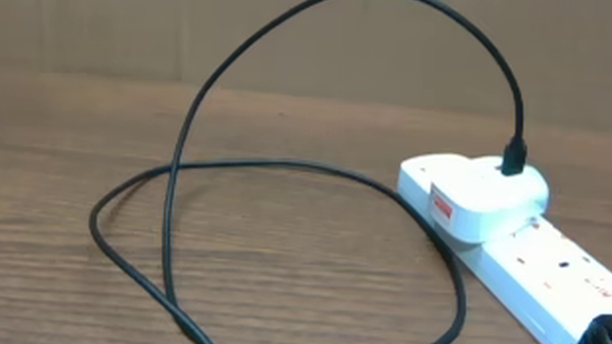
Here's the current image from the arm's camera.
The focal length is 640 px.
The nearer to the camera, of pixel column 407, row 121 and pixel column 443, row 297, is pixel column 443, row 297.
From the lens, pixel column 164, row 54 is about 63.3 cm away.
Measured from the camera, pixel column 344, row 222 is 45.3 cm away.
Pixel column 174, row 329 and pixel column 314, row 131 differ in depth, and the closer of them is pixel column 174, row 329.
The distance between the lens and pixel column 299, row 89 is 63.7 cm.
